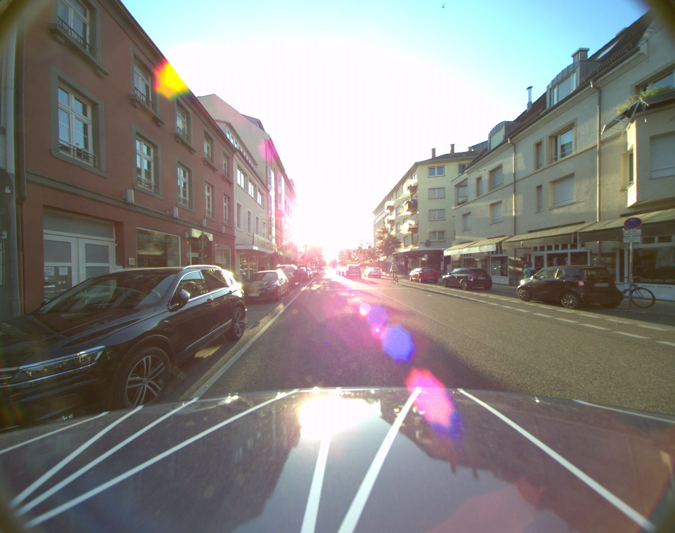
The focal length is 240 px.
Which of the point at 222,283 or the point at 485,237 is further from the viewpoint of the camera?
the point at 485,237

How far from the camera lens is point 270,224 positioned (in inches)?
1131

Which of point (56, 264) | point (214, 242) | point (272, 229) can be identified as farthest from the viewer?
point (272, 229)

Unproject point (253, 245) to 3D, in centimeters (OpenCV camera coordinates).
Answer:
(-627, -177, 1740)

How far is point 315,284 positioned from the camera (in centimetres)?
2163

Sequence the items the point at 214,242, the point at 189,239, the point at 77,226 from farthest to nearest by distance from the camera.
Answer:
the point at 214,242, the point at 189,239, the point at 77,226

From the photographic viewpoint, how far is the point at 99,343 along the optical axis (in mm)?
2406

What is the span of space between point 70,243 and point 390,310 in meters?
9.57

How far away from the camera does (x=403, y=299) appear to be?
10.8m

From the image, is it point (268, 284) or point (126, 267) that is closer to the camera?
point (126, 267)

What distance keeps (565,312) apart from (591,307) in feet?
6.22

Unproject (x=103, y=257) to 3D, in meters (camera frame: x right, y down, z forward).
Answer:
(-7.34, -0.36, 7.38)

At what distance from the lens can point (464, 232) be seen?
23241 mm

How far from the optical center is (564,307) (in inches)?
341

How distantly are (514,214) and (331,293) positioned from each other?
46.7 ft

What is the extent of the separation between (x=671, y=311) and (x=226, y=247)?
20452mm

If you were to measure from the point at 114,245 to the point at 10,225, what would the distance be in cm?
277

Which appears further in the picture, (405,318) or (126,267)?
(126,267)

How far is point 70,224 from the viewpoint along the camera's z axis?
20.9 feet

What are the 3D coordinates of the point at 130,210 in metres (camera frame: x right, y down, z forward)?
(-6.95, -1.94, 7.90)

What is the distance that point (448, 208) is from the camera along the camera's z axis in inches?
1311

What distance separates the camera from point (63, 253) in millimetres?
6236

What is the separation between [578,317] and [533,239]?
25.1ft
